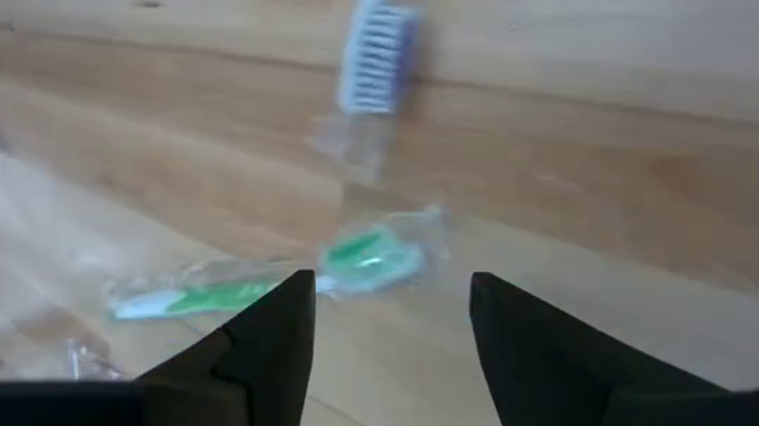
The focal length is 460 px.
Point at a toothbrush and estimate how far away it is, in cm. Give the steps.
Position in the image: (385, 24)
Opposite edges: (350, 31), (413, 42)
Apparent size = √((413 - 350)² + (42 - 31)²) = 64 px
Actual size ≈ 1.8 cm
Distance = focal length · actual size / apparent size = 460 · 1.8 / 64 = 12.9 cm
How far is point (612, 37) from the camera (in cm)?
10.2
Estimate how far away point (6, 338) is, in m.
0.356
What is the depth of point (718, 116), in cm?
9.4
